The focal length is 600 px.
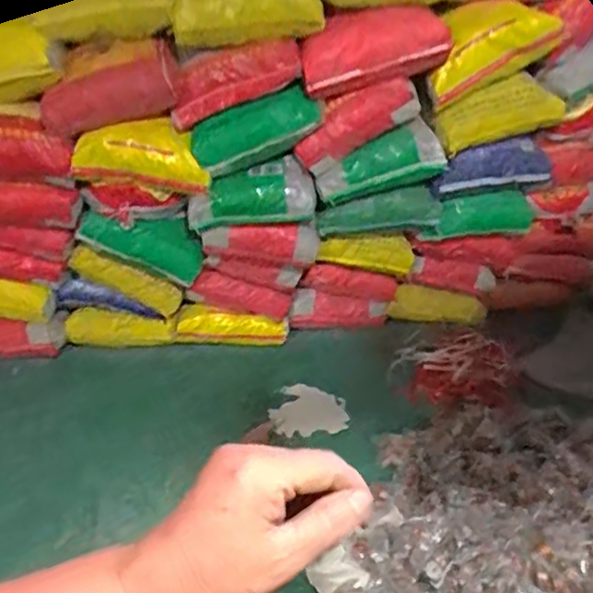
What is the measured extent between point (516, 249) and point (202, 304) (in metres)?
1.070

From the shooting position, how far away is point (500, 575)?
48.52 inches

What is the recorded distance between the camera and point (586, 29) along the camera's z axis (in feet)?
5.236

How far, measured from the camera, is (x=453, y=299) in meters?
2.190

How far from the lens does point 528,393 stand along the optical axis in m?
1.844

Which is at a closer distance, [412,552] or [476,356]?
[412,552]

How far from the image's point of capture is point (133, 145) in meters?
1.637

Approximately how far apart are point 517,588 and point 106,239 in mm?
1452

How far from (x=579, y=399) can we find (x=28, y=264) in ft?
5.926

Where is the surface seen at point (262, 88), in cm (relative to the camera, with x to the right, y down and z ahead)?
(-8.9, -54.7, 158.1)

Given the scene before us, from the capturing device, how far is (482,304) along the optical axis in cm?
220.8

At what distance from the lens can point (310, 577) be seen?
4.443 ft

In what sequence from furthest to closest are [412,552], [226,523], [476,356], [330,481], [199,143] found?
[476,356] > [199,143] > [412,552] > [330,481] > [226,523]

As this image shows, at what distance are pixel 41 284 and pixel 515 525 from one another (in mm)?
1664

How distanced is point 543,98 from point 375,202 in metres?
0.554

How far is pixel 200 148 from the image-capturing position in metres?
1.622

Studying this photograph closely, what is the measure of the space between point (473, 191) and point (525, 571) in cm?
106.5

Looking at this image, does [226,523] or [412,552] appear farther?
[412,552]

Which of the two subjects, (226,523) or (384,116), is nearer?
(226,523)

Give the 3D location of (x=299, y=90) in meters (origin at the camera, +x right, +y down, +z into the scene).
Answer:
(0.008, -0.538, 1.569)

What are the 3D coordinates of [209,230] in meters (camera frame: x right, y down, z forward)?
(-0.257, -0.194, 1.770)

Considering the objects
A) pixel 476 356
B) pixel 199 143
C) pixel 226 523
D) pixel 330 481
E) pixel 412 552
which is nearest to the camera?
pixel 226 523

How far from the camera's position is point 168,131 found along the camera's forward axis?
1.630 metres
